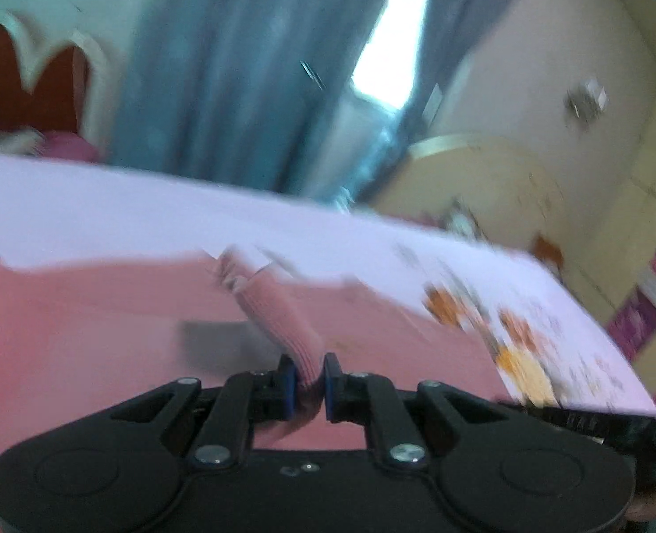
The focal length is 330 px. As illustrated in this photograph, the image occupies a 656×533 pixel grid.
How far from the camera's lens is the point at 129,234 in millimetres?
330

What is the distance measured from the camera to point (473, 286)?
22.93 inches

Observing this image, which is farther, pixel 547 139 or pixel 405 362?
pixel 547 139

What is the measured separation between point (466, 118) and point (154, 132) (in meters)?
1.385

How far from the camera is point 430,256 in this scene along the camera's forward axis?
60.7 cm

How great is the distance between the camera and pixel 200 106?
1073 mm

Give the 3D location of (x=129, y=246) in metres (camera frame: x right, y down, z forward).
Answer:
(-0.215, -0.024, 0.316)

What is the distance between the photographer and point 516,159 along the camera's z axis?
1559 millimetres

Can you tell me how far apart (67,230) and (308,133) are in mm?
1064

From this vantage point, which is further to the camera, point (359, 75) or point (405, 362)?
point (359, 75)

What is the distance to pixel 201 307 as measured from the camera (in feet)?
0.927

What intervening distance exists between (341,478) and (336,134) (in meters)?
1.422

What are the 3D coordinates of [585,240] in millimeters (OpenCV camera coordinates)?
(2075, -238, 2077)

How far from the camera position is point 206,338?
257mm

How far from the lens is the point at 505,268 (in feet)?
2.506

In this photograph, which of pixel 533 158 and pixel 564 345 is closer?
pixel 564 345

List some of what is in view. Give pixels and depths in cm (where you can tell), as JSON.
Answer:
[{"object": "blue curtains", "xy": [230, 82], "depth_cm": 105.6}, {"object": "floral bedsheet", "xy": [150, 220], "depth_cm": 37.1}, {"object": "pink sleeve", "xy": [280, 317]}]

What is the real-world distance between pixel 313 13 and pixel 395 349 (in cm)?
118.9
